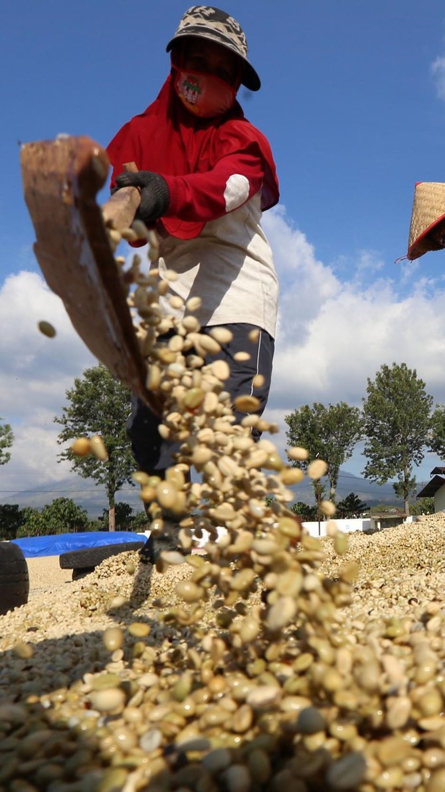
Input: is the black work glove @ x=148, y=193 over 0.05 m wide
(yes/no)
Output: Yes.
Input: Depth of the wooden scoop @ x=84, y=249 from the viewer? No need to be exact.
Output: 1.1 m.
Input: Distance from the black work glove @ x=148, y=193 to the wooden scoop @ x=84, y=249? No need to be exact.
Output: 0.4 m.
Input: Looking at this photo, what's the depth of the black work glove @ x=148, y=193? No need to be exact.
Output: 1.5 m.
